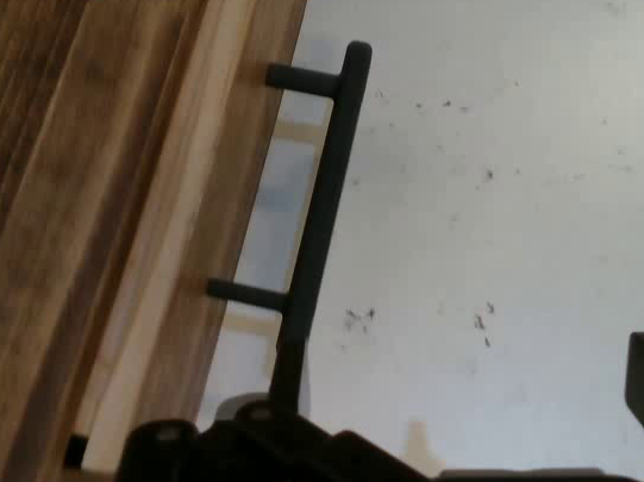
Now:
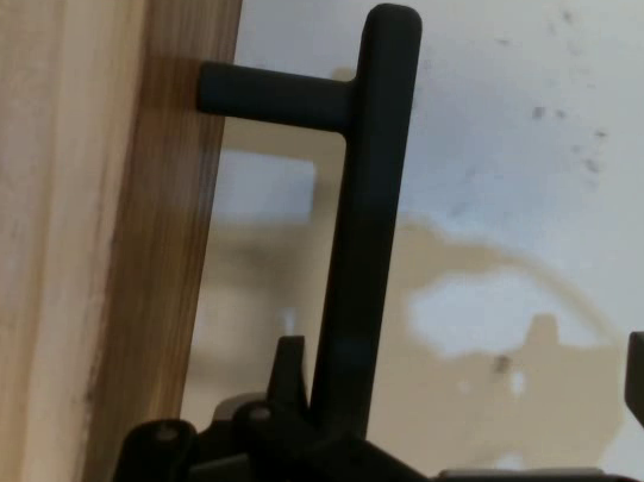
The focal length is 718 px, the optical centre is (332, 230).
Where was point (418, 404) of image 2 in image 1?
out of view
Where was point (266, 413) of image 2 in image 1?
on the gripper
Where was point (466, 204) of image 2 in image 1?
out of view
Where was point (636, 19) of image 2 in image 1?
out of view
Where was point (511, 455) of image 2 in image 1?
out of view
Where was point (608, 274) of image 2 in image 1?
out of view
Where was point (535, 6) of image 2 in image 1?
out of view
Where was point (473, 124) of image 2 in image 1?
out of view
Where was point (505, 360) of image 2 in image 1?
out of view
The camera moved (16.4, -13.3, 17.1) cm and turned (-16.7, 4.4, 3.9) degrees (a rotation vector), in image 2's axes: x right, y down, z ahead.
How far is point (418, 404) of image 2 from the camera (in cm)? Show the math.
Match in image 1: out of view, so can't triangulate
Estimated depth ≈ 25.0 cm
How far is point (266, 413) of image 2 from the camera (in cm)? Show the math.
Match in image 1: it moves with the camera, so can't triangulate
Estimated depth ≈ 12.7 cm
